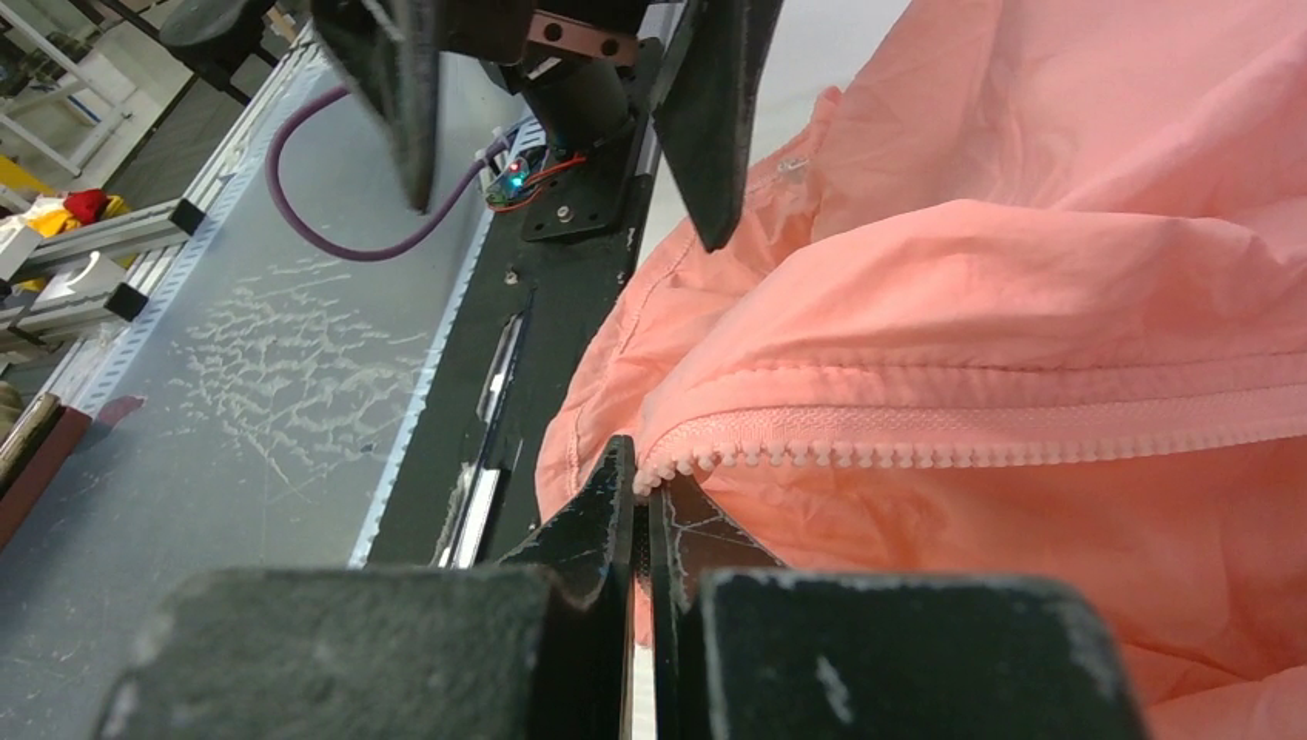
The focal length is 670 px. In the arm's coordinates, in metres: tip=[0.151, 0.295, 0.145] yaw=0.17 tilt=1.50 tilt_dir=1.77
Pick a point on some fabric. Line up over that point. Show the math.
Fabric: at (1001, 293)
Where the gripper would land: (773, 608)
Gap right in the image: about 0.070 m
Gap up in the image: about -0.006 m, ignoring height (the point only appears above the landing spot because of the viewpoint)
Image right, in the arm's axes = (cos(yaw), sin(yaw)) = (cos(0.17), sin(0.17)) = (0.986, 0.169)
Image up, in the arm's axes = (-sin(yaw), cos(yaw)) = (-0.169, 0.986)
Move = gap right * image right + gap up * image up = 0.070 * (0.986, 0.169) + (-0.006) * (-0.169, 0.986) = (0.070, 0.006) m
Goal = tip + move = (0.151, 0.295) + (0.070, 0.006) = (0.221, 0.301) m
Distance to move = sqrt(0.070^2 + 0.006^2) = 0.070 m
Already lined up (within 0.02 m)? 0.070 >= 0.02, so no
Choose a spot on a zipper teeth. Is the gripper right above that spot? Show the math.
Zipper teeth: at (688, 454)
Where the gripper would land: (773, 608)
Gap right in the image: about 0.022 m, ignoring height (the point only appears left of the landing spot because of the viewpoint)
Gap up in the image: about -0.025 m, ignoring height (the point only appears above the landing spot because of the viewpoint)
Image right, in the arm's axes = (cos(yaw), sin(yaw)) = (cos(0.17), sin(0.17)) = (0.986, 0.169)
Image up, in the arm's axes = (-sin(yaw), cos(yaw)) = (-0.169, 0.986)
Move = gap right * image right + gap up * image up = 0.022 * (0.986, 0.169) + (-0.025) * (-0.169, 0.986) = (0.026, -0.021) m
Goal = tip + move = (0.151, 0.295) + (0.026, -0.021) = (0.177, 0.274) m
Distance to move = sqrt(0.026^2 + (-0.021)^2) = 0.033 m
Lined up (within 0.02 m)? 0.033 >= 0.02, so no
